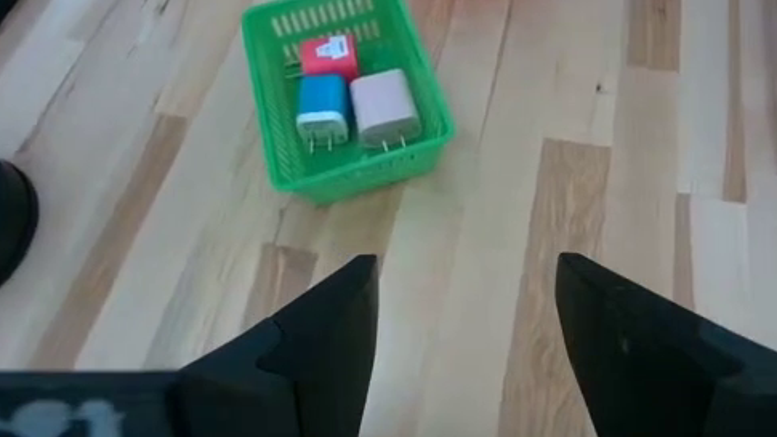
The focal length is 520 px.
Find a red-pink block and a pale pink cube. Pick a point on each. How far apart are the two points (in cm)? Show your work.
Red-pink block: pixel (329, 55), depth: about 37.6 cm
Pale pink cube: pixel (385, 106), depth: about 35.6 cm
Offset across the image: about 5.8 cm
Depth offset = 37.6 - 35.6 = 2.0 cm
Total distance = sqrt(offset across the image^2 + depth offset^2) = sqrt(5.8^2 + 2.0^2) = 6.1 cm
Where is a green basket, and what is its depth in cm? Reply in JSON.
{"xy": [269, 29], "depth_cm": 38.3}
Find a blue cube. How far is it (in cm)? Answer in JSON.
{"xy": [322, 106], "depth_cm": 35.6}
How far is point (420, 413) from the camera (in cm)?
29.9
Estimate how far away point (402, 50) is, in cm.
37.4
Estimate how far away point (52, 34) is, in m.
0.46
